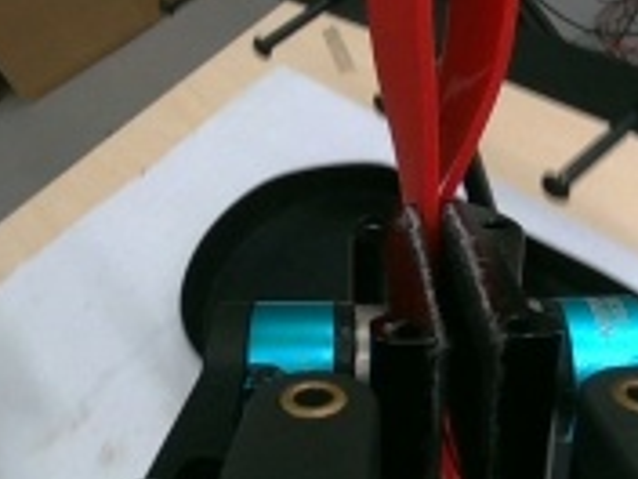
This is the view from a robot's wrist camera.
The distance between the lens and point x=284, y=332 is 0.087 m.
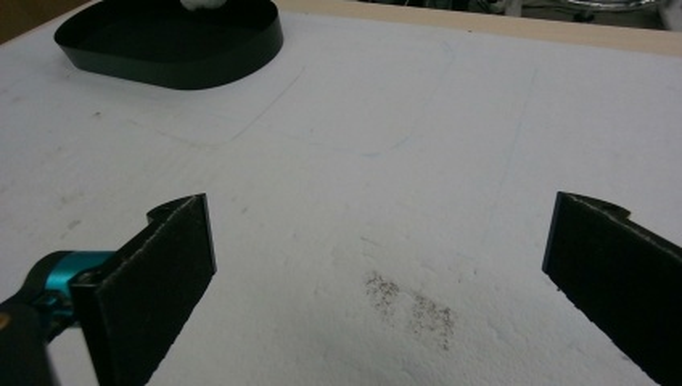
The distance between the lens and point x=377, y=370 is 0.165 m.
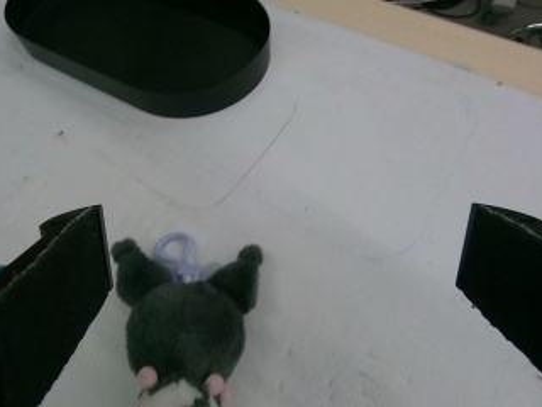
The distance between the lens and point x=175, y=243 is 0.259 m.
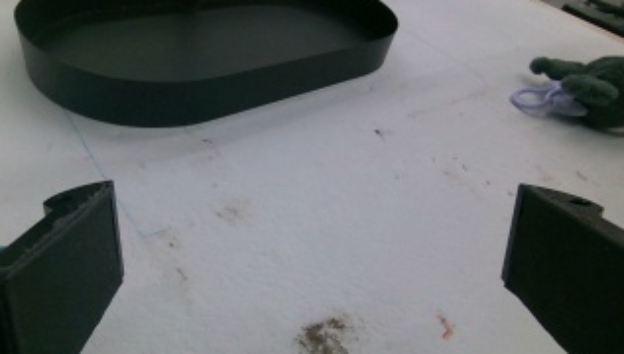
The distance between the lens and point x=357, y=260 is 0.207 m.
